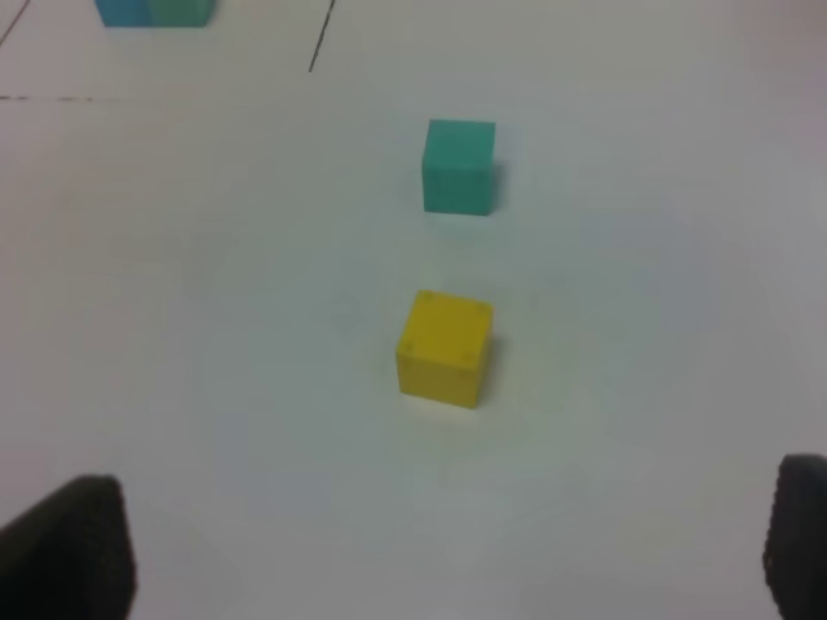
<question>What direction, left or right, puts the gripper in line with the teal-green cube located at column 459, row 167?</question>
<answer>right</answer>
